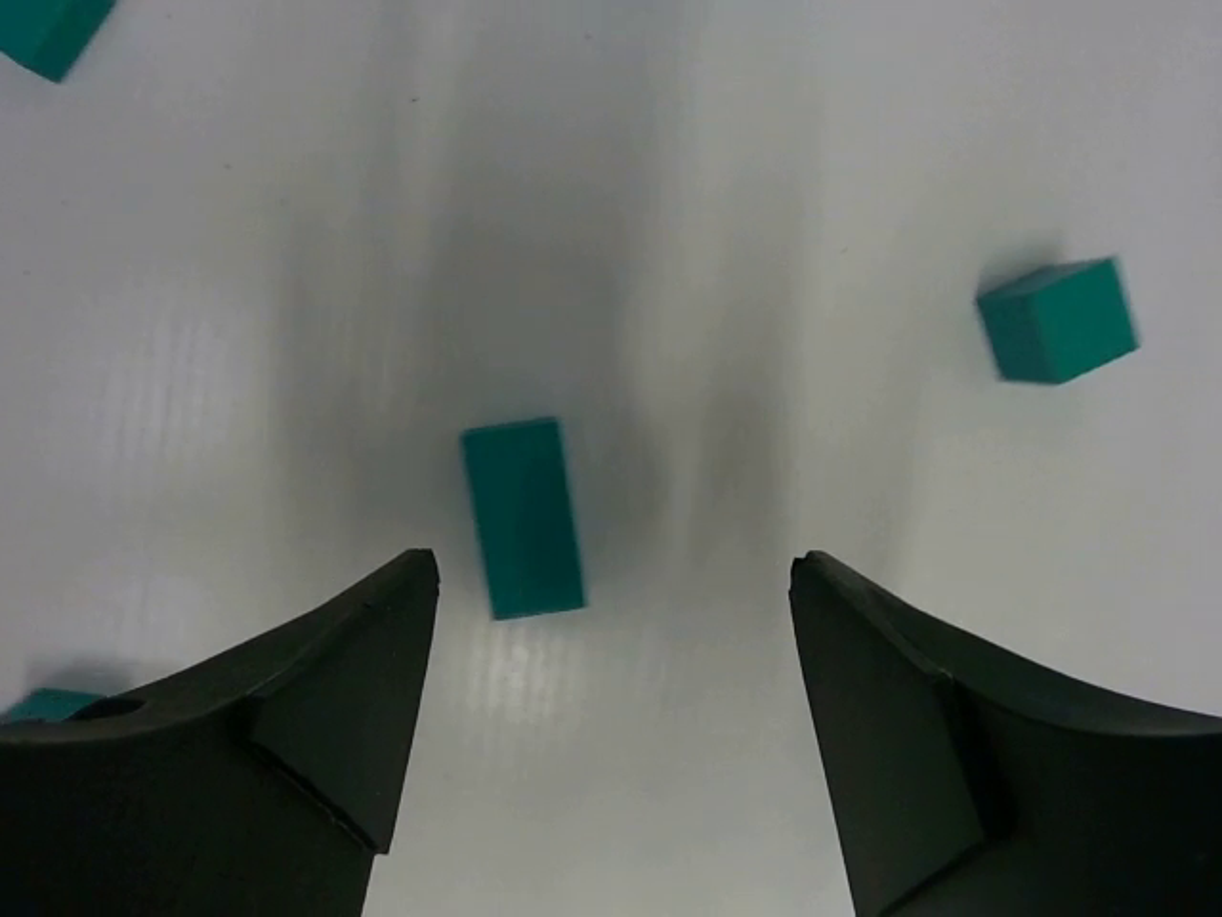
If image x increased to the left instead, would the x of the bar block located at (524, 516) minus the x of the cube located at (1058, 318) be negative or positive? Format: JSON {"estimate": "positive"}
If a box is put right beside the cube located at (1058, 318) on its left-hand side in the picture, is it horizontally closer to the bar block located at (524, 516) than the cube located at (1058, 318) is? Format: JSON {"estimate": "yes"}
If you slide a card upward over the picture from the bottom, which of the cube located at (1058, 318) or the bar block located at (524, 516) disappears sooner? Format: JSON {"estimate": "the bar block"}
After a quarter turn clockwise of the image, which of the bar block located at (524, 516) or the cube located at (1058, 318) lies closer to the left edge? Format: JSON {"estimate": "the bar block"}
